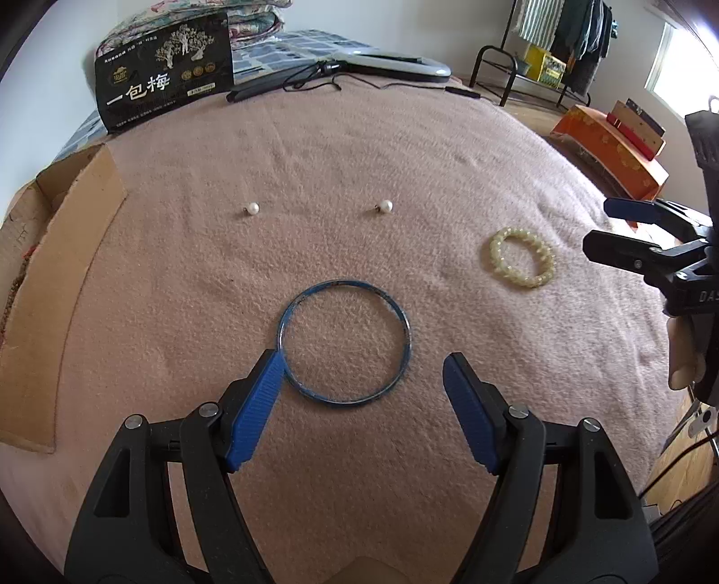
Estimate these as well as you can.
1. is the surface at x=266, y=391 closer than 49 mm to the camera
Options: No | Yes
No
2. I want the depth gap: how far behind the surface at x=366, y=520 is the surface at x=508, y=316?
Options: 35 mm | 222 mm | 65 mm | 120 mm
65 mm
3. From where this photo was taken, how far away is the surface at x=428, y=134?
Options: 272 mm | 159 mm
272 mm
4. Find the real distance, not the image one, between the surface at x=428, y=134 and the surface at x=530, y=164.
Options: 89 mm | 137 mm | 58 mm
137 mm
